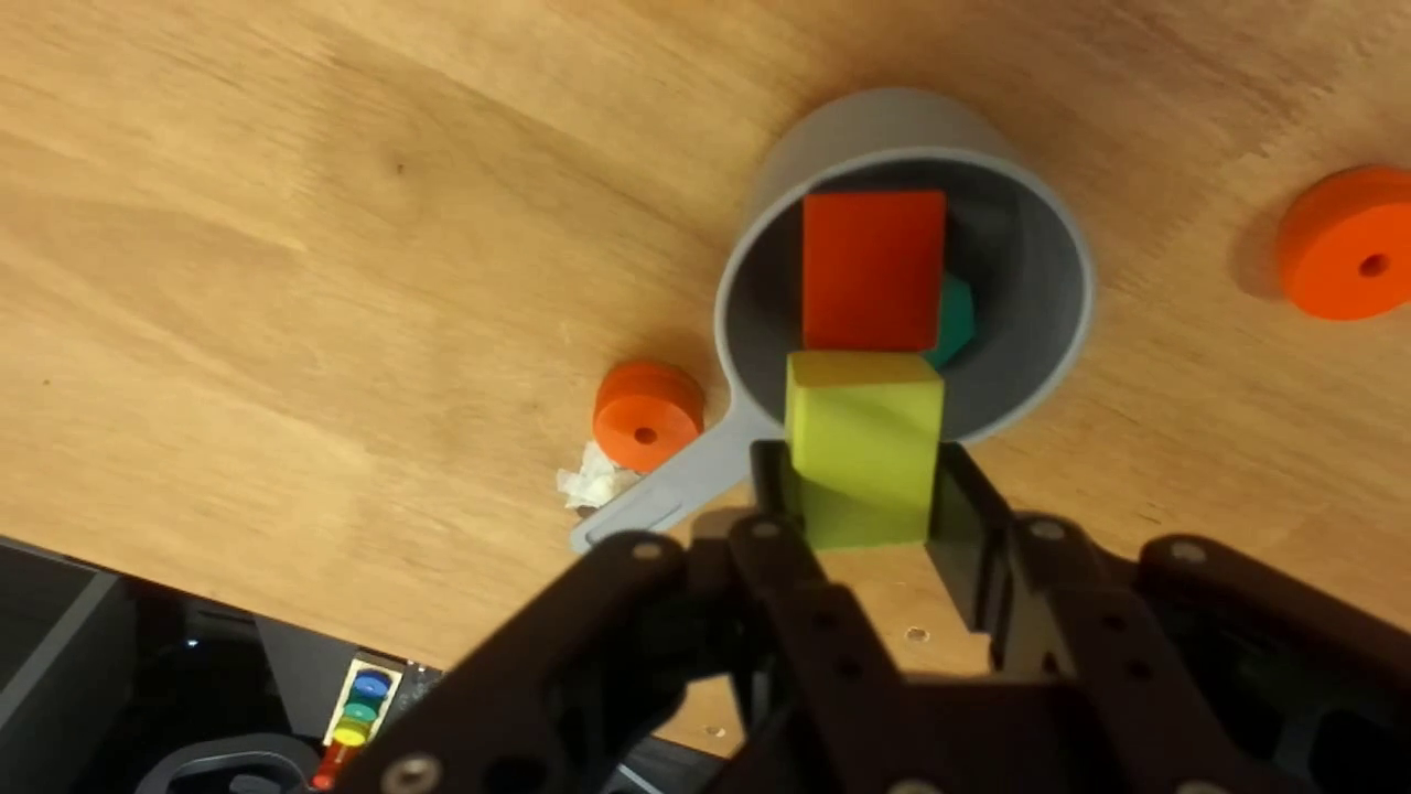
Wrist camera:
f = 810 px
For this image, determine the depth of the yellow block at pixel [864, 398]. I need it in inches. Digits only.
6.0
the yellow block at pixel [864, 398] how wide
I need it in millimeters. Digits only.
29
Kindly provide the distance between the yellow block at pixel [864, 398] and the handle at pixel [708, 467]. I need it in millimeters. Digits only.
78
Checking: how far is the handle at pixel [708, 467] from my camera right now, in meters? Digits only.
0.221
